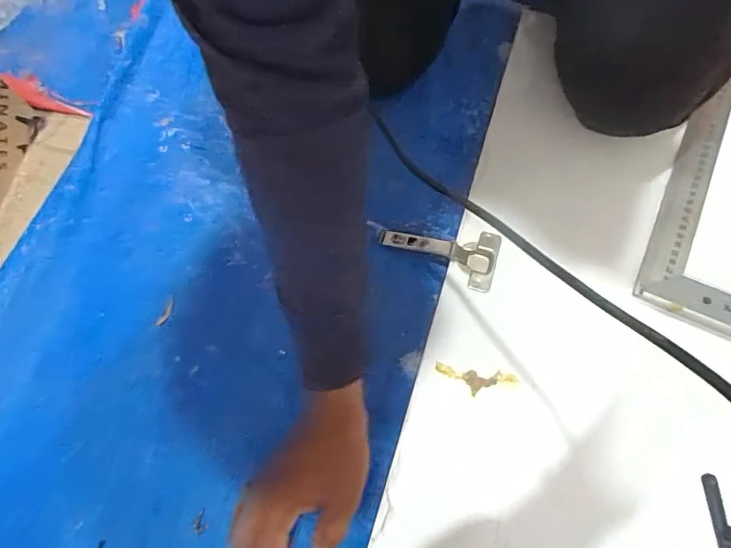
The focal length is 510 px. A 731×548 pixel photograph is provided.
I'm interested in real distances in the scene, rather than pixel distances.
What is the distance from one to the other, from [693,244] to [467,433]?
0.958ft

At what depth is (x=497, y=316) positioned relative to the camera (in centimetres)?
49.2

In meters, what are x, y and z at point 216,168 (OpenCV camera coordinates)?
(-0.165, -0.117, 0.565)

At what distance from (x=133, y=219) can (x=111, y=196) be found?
1.40 inches

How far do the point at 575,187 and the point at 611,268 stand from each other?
0.095 m

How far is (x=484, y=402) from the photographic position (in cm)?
46.5

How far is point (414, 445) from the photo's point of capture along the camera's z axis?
453mm

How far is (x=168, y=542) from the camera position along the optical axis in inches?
17.64

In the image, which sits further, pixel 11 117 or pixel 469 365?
pixel 11 117

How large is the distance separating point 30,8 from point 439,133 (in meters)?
0.526

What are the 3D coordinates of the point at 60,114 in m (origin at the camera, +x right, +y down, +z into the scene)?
(-0.356, -0.185, 0.589)

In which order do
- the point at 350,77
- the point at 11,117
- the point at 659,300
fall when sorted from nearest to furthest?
1. the point at 350,77
2. the point at 659,300
3. the point at 11,117

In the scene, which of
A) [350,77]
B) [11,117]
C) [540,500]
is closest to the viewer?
[350,77]

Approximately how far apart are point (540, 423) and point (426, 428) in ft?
0.328

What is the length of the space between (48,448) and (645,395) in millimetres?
538

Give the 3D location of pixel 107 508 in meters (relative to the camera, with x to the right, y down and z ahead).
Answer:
(-0.231, 0.211, 0.454)

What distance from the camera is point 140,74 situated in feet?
1.949

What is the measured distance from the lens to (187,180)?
0.562m

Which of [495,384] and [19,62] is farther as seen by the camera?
[19,62]

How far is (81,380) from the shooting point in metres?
0.493

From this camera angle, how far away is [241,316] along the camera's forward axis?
0.510 metres

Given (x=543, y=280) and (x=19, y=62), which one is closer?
(x=543, y=280)

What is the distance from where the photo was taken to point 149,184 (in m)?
0.558
